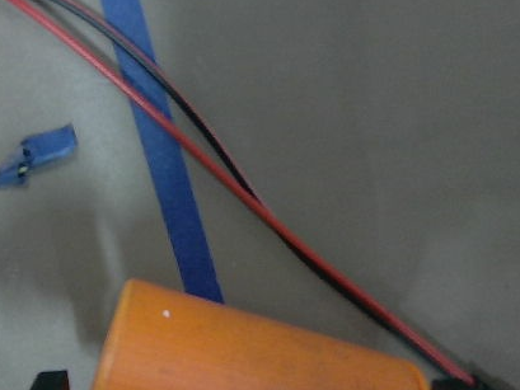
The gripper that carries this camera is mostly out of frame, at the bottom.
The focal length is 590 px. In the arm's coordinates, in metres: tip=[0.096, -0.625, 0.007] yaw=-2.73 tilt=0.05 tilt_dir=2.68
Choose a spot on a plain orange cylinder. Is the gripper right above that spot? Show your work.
Plain orange cylinder: at (247, 384)
Spot straight below the gripper: (245, 381)
Gap right in the image ≈ -0.002 m
Gap up in the image ≈ 0.013 m
Image right, in the arm's axes = (cos(yaw), sin(yaw)) = (cos(-2.73), sin(-2.73)) = (-0.916, -0.400)
Image up, in the arm's axes = (-sin(yaw), cos(yaw)) = (0.400, -0.916)
Move = gap right × image right + gap up × image up = -0.002 × (-0.916, -0.400) + 0.013 × (0.400, -0.916) = (0.007, -0.011) m
Goal = tip + move = (0.096, -0.625) + (0.007, -0.011) = (0.103, -0.636) m
Distance to move = √(0.007² + (-0.011)²) = 0.013 m
Lined up (within 0.02 m)? 0.013 < 0.02, so yes
